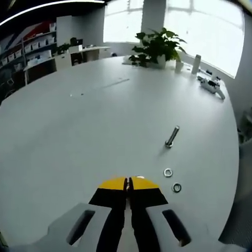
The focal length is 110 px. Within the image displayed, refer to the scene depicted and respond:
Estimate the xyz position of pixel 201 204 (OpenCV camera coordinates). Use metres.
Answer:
(0.153, 0.158, 0.138)

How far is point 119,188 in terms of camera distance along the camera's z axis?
80 mm

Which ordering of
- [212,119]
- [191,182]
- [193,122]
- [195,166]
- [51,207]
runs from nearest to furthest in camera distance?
[51,207], [191,182], [195,166], [193,122], [212,119]

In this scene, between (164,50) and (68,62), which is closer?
(164,50)

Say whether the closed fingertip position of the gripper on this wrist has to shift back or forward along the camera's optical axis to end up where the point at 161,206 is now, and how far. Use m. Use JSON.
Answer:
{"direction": "back", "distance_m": 0.069}

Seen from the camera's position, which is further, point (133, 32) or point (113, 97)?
point (133, 32)

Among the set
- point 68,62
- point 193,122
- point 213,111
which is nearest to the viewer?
point 193,122

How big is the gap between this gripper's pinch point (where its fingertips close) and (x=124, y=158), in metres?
0.10

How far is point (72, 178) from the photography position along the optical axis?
0.18 meters

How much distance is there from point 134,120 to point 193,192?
234mm

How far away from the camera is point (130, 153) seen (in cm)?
22.8

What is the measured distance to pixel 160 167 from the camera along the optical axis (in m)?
0.21

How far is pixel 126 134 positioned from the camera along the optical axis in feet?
0.88

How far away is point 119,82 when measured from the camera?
49.3cm

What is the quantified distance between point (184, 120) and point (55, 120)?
405 mm

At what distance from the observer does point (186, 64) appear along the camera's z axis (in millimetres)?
1338

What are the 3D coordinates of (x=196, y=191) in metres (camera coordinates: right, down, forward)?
(0.145, 0.133, 0.162)

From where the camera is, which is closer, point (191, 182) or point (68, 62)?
point (191, 182)

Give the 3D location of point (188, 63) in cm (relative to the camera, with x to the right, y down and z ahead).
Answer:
(133.6, -134.9, 181.6)

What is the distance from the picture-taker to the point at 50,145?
0.738ft

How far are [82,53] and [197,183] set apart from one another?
4.37 m

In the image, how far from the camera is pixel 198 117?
1.113 ft

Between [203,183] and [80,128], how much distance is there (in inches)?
12.91

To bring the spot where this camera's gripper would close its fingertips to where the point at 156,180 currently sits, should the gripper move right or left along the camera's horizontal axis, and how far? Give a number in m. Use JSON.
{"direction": "right", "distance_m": 0.060}

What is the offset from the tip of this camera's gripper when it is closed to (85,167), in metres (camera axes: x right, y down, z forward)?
(-0.078, 0.030, 0.074)

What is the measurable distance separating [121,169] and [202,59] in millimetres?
2530

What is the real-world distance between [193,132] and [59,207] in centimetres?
37.9
